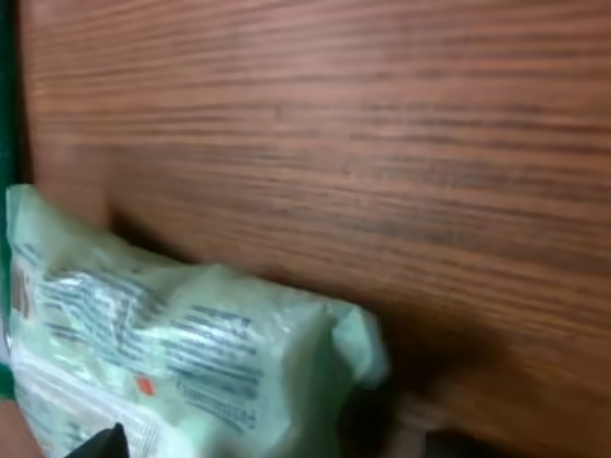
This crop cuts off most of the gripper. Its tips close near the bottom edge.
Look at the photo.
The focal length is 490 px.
what's the in-plane offset to the pale green wipes packet located at (216, 352) from the tool tip's line
Measure in centimeters.
left 1.1 centimetres, up 1.7 centimetres
how much further does the gripper need to advance to be level with the pale green wipes packet located at (216, 352)
Measure in centimeters.
about 0.9 centimetres
